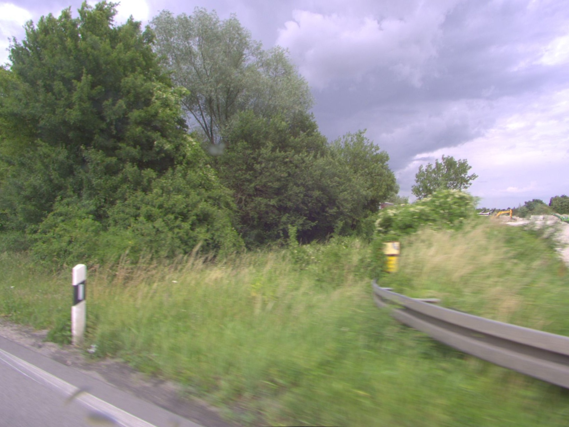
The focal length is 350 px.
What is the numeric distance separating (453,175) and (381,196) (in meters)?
14.2

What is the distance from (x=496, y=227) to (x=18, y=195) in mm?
16308

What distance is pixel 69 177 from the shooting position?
12.0 m

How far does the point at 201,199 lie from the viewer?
1303 cm

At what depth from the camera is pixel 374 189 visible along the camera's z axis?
97.4 ft

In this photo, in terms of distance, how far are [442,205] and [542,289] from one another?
15.4 feet

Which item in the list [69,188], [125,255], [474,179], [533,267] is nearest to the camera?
[533,267]

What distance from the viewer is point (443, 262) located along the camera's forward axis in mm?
4803

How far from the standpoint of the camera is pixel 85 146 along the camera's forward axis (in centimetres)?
1328

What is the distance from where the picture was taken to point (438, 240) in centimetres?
642

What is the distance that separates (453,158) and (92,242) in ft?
137

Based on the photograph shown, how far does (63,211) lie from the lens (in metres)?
11.3

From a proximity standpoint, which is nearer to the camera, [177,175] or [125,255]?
[125,255]

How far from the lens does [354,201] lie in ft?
74.9

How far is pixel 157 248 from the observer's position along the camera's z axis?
9924mm

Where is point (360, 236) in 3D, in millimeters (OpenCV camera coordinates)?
(5148, 1482, 23184)

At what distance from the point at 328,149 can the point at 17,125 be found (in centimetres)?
1560

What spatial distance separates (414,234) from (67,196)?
11.7 meters

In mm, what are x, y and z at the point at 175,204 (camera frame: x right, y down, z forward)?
(-3561, -267, 11603)

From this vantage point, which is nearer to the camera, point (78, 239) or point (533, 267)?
point (533, 267)

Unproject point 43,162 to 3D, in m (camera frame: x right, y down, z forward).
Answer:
(-7.73, -1.59, 11.69)

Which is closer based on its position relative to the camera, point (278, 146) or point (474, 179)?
point (278, 146)

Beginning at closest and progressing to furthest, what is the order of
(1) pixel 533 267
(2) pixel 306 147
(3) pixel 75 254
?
(1) pixel 533 267 < (3) pixel 75 254 < (2) pixel 306 147
